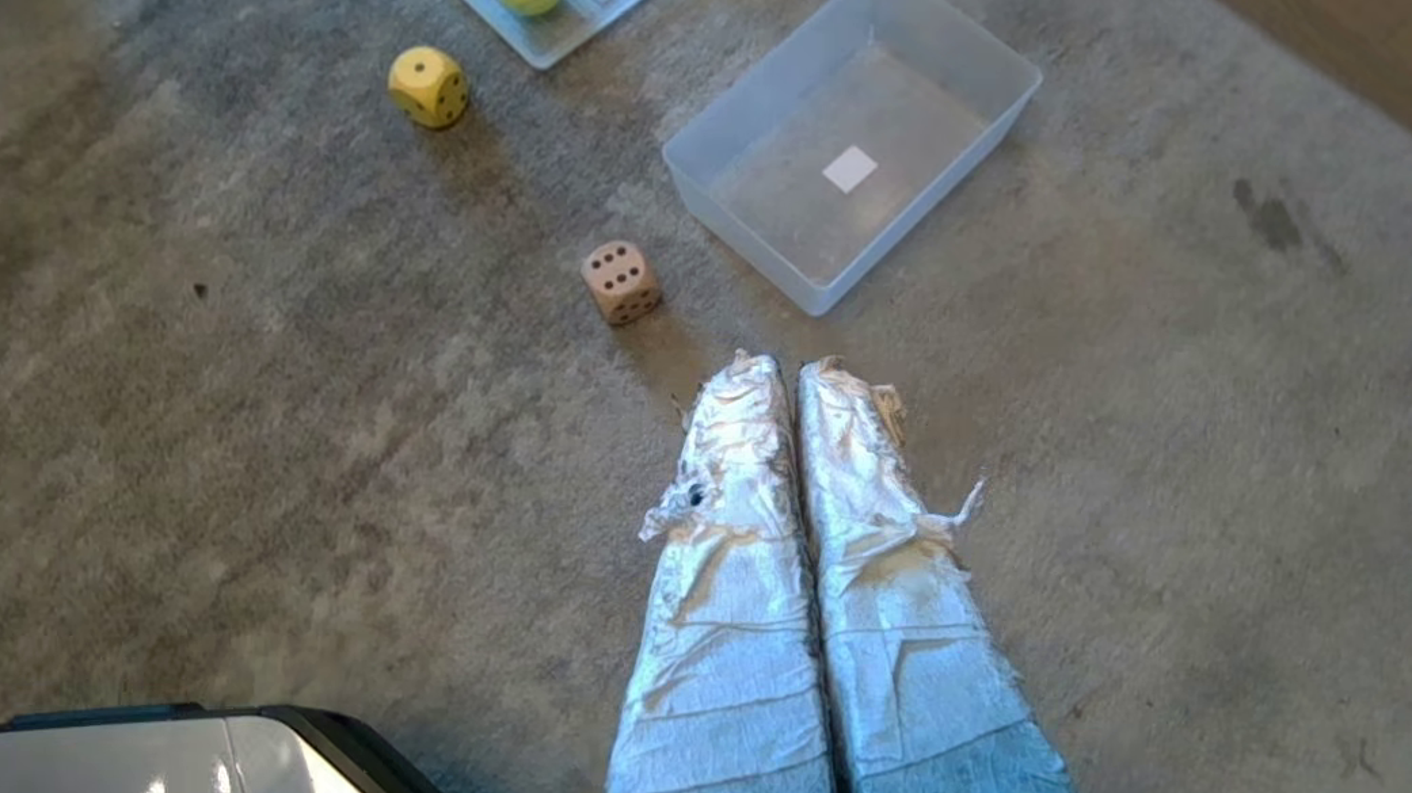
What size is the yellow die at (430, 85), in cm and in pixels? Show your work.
True span: about 6.1 cm
Endpoints: (405, 111), (455, 61)
Apparent span = sqrt((455 - 405)^2 + (111 - 61)^2) = 71 px
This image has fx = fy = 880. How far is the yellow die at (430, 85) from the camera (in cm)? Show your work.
Distance = focal length * true span / apparent span = 880 * 6.1 / 71 = 75.6 cm
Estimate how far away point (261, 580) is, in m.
0.677
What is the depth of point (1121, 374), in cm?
69.4
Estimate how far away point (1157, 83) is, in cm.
76.9
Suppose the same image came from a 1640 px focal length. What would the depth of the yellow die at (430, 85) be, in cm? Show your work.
Distance = focal length * true span / apparent span = 1640 * 6.1 / 71 = 140.9 cm
